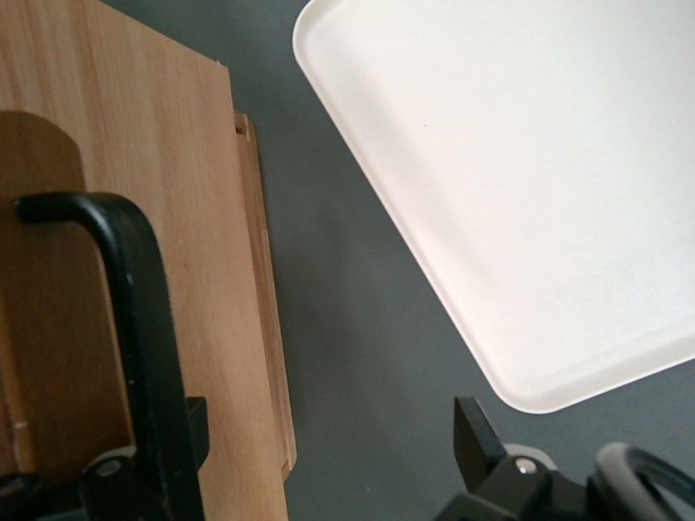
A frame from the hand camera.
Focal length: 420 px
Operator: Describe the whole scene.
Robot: A light wooden piece with a curved black handle is on the left, and a white tray with rounded corners is at the upper right. Both are seen against a plain dark grey surface. Black gripper parts show along the bottom edge.
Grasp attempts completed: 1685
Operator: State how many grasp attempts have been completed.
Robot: 1685 grasp attempts
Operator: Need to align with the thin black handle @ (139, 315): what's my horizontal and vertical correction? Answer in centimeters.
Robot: It needs 4.1 centimetres to the left and 4.7 centimetres up.
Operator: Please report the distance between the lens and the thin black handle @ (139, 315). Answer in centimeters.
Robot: About 10.0 centimetres from the camera.
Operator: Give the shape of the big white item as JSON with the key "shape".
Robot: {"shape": "rectangle with rounded corners"}
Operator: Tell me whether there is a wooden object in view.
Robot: Yes, there is.
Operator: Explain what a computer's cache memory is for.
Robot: Cache memory keeps frequently used data close to the processor so it can be reached faster than from main memory.
